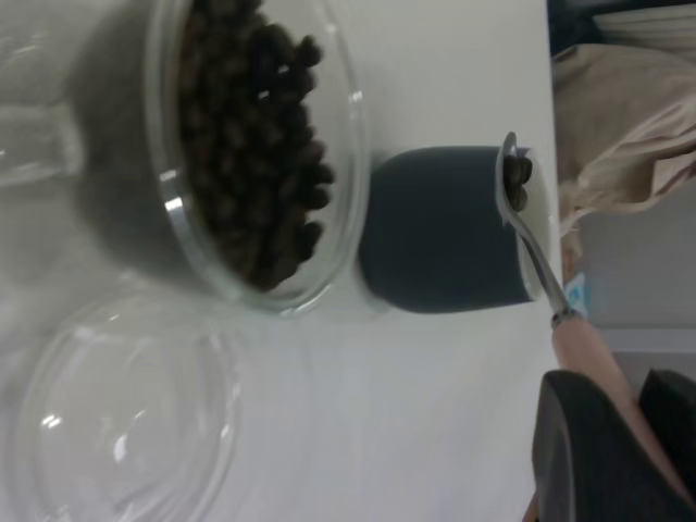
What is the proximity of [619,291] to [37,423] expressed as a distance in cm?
156.1

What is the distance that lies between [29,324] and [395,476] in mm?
268

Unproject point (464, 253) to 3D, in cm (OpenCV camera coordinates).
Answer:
(5.3, -0.7, 32.4)

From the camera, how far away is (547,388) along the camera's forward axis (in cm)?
12.0

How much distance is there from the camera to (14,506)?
7.23 inches

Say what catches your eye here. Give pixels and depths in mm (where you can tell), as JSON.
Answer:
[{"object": "grey cup", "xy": [440, 234], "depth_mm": 328}, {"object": "spoon", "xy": [520, 225]}]

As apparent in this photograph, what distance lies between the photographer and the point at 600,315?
161.2 cm

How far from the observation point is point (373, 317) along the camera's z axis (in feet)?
1.249

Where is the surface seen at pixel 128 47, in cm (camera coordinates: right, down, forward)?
(-4.5, -4.4, 13.3)

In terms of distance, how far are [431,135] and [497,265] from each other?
17.1 centimetres

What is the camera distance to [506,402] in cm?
62.4

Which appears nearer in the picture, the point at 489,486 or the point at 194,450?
the point at 194,450

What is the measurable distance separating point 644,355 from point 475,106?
4.002ft

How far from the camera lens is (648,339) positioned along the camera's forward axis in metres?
1.562

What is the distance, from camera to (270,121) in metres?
0.172

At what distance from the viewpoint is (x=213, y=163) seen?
14.8cm

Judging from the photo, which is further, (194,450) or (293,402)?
(293,402)

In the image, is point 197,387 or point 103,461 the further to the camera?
point 197,387
